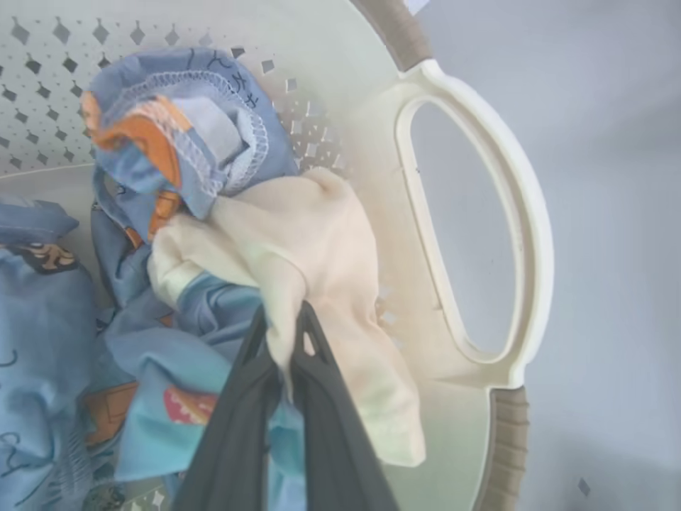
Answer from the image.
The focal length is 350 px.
<question>What's the distance from my viewpoint to the basket at (484, 127)?
1. 114 millimeters
2. 53 millimeters</question>
<answer>1. 114 millimeters</answer>
<question>Quick one: depth of the oval side handle at (533, 234)?
1. 113 millimeters
2. 53 millimeters</question>
<answer>1. 113 millimeters</answer>
<question>Need depth of point (61, 35) from the camera.
1. 107 millimeters
2. 213 millimeters
3. 151 millimeters</question>
<answer>1. 107 millimeters</answer>
